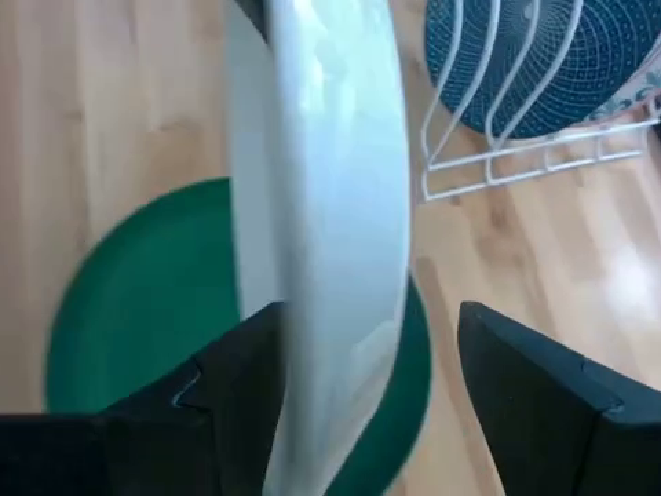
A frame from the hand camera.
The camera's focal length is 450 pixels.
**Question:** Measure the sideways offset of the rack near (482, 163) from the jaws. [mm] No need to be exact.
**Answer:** 121 right

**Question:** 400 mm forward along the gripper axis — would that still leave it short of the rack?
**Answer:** No

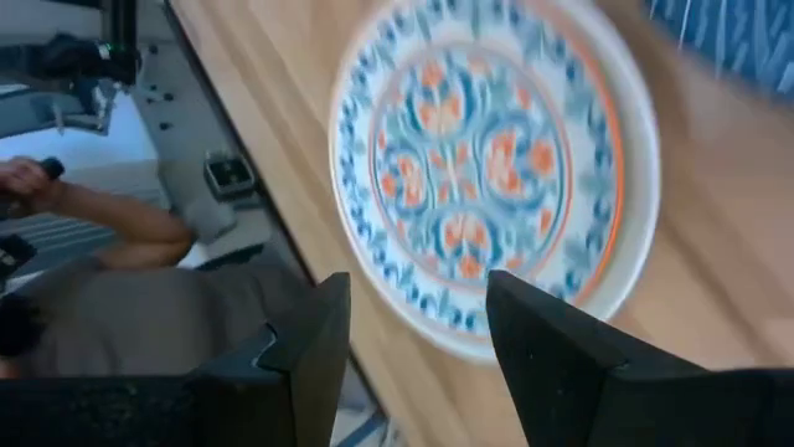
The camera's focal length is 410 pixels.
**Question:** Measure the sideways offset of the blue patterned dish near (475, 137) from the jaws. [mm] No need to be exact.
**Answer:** 36 right

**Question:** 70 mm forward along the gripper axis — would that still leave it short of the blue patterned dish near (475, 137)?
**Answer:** Yes

